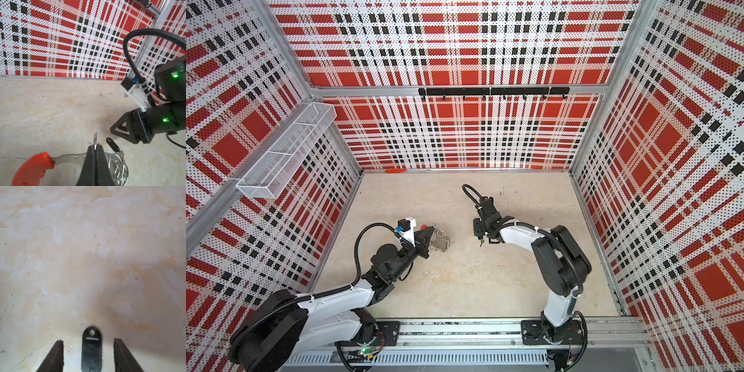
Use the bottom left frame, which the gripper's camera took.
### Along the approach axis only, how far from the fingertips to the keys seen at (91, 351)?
0.027 metres.

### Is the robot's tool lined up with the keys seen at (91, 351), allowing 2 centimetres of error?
No.

